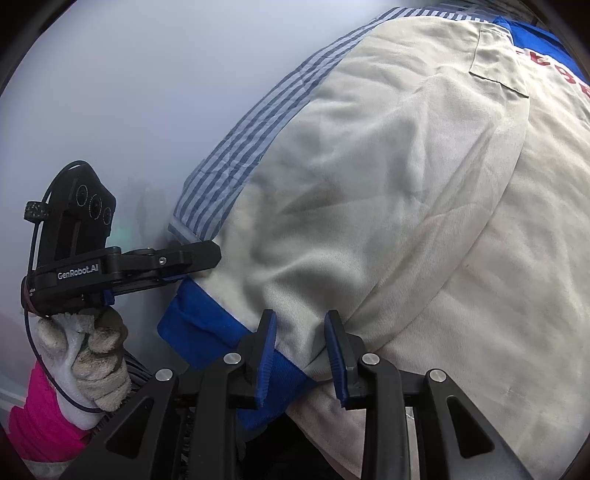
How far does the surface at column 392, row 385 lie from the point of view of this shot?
About 6.0 centimetres
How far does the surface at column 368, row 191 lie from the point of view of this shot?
About 12.6 centimetres
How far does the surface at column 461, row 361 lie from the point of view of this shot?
About 8.8 centimetres
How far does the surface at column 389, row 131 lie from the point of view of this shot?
About 12.7 centimetres
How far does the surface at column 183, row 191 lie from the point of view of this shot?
About 26.7 centimetres
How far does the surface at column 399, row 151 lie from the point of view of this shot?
About 12.2 centimetres
